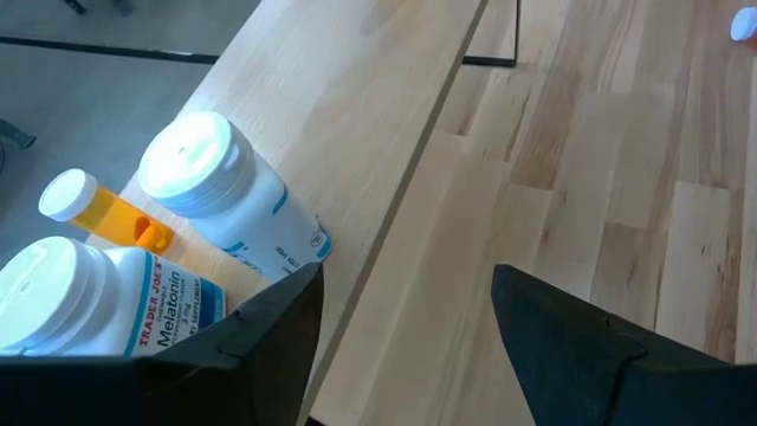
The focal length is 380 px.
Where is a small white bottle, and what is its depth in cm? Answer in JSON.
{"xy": [206, 175], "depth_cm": 12.9}
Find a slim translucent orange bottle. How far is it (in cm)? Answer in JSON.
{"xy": [77, 202], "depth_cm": 18.2}
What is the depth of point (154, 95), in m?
2.162
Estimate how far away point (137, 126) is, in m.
2.062
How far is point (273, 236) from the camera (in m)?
0.158
